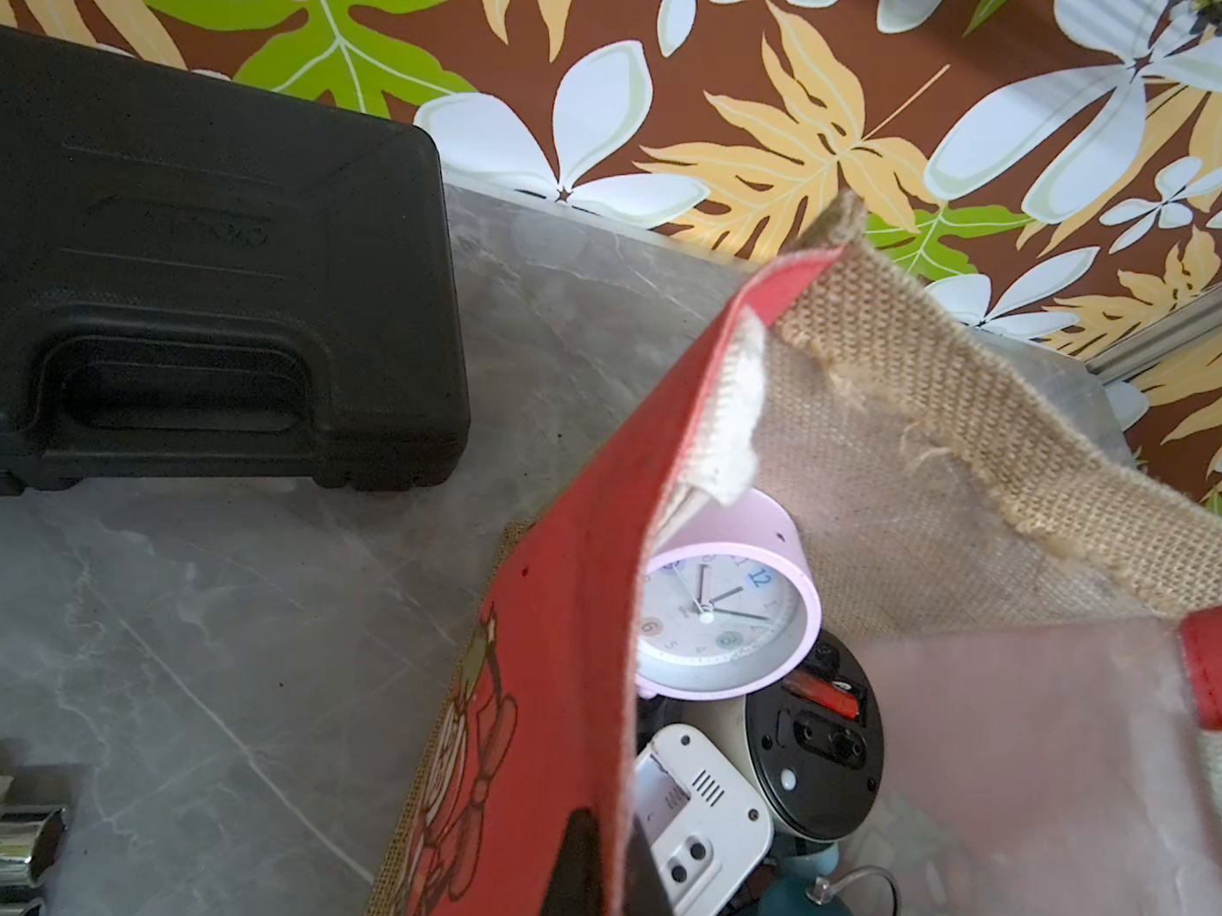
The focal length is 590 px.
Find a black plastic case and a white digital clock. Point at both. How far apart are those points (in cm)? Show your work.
Black plastic case: at (112, 270), depth: about 23.5 cm
White digital clock: at (698, 814), depth: about 21.1 cm
Gap in the image plane: about 30.2 cm
Depth gap = 23.5 - 21.1 = 2.4 cm
Distance = sqrt(gap in the image plane^2 + depth gap^2) = sqrt(30.2^2 + 2.4^2) = 30.3 cm
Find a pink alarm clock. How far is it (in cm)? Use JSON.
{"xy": [727, 617], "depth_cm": 23.2}
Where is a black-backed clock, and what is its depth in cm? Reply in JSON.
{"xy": [818, 740], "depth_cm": 24.0}
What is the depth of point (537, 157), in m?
0.438
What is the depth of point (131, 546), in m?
0.262
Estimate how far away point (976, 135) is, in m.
0.451
